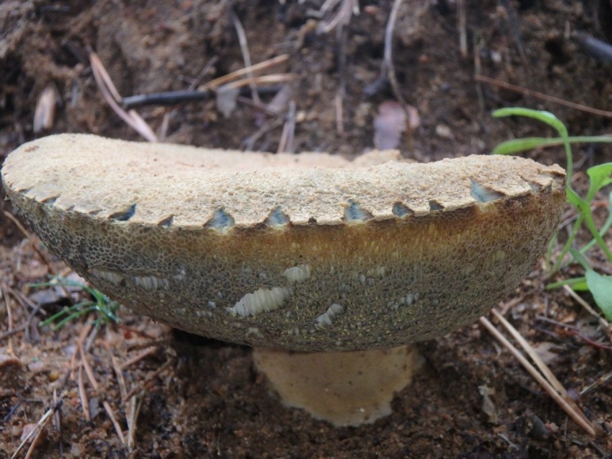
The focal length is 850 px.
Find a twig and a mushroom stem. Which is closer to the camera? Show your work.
Twig: at (180, 97), depth ≈ 23.3 cm
Mushroom stem: at (339, 380), depth ≈ 16.7 cm
Comparison: 16.7 < 23.3
Closer to the camera: mushroom stem
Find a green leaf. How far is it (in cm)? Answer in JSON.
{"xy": [551, 123], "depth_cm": 17.6}
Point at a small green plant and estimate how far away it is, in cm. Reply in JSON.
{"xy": [81, 306], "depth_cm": 19.4}
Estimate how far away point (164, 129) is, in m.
0.235
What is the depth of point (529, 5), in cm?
23.9
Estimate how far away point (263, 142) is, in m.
0.237
